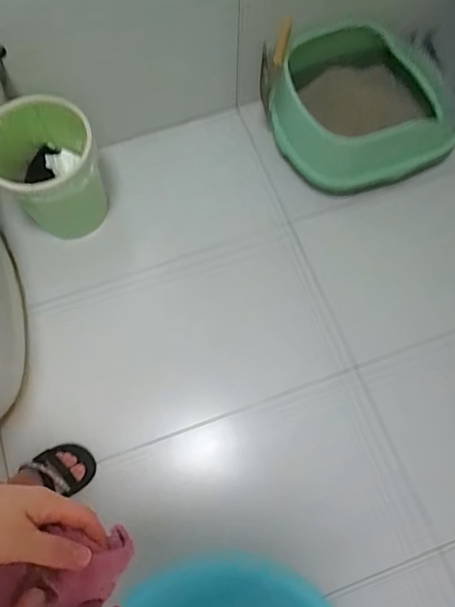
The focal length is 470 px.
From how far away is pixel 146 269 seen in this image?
46.16 inches

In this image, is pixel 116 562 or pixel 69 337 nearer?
pixel 116 562

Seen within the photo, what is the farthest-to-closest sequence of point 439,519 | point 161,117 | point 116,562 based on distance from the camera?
point 161,117 → point 439,519 → point 116,562

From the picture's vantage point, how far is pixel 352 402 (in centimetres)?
108.7

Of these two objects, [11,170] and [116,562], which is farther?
[11,170]

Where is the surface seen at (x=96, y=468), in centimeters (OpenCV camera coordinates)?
(-27.7, 35.0, 99.1)

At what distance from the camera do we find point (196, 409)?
1.13 metres

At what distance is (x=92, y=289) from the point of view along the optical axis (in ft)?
3.76

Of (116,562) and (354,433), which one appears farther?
(354,433)

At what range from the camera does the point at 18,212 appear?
105.9 cm

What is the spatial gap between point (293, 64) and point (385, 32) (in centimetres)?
22.9

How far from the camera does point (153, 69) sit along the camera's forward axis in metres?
1.08

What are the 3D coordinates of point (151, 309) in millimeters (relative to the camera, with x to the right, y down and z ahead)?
(-190, 16, 1175)

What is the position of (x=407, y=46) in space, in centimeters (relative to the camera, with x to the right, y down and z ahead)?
(45.7, -65.1, 121.9)

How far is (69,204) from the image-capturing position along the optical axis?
107.1cm

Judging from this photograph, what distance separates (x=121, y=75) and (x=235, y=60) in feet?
0.90

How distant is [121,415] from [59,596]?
728mm

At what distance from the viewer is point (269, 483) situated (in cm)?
110.7

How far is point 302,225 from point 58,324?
2.107ft

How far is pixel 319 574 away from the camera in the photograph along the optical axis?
1075 mm

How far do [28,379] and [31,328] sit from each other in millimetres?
117

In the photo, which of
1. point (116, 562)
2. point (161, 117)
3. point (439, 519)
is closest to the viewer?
point (116, 562)

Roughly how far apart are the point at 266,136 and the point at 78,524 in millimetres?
1076
